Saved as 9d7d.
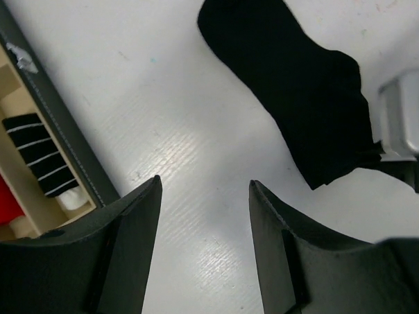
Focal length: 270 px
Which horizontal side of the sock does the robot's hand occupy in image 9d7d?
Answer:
right
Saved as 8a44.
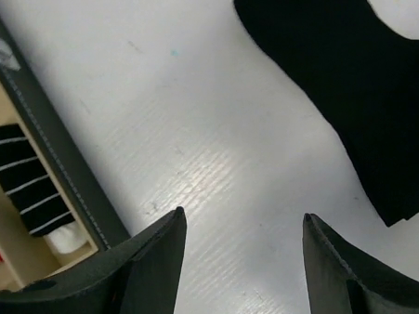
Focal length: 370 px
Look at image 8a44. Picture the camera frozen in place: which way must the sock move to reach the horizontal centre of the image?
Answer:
right
